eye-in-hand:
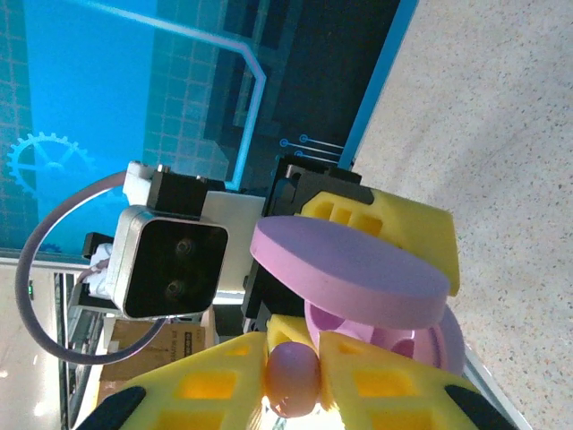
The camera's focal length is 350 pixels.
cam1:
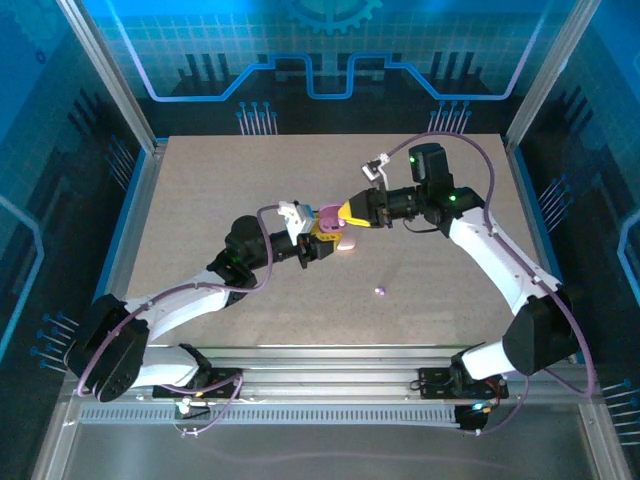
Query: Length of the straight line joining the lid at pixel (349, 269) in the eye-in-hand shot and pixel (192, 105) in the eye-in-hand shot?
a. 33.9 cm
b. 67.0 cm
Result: b. 67.0 cm
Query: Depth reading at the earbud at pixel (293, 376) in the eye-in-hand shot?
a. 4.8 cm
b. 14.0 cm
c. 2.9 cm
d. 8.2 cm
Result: d. 8.2 cm
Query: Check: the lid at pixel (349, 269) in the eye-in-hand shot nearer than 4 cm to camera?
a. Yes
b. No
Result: b. No
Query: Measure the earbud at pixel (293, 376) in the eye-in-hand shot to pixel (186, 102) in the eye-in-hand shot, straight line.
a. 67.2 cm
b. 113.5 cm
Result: a. 67.2 cm
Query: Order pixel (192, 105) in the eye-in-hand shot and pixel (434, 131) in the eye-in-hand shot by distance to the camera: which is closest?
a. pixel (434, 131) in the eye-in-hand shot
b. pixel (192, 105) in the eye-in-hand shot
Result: a. pixel (434, 131) in the eye-in-hand shot
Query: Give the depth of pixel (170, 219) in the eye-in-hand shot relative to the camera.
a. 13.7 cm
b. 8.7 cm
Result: a. 13.7 cm
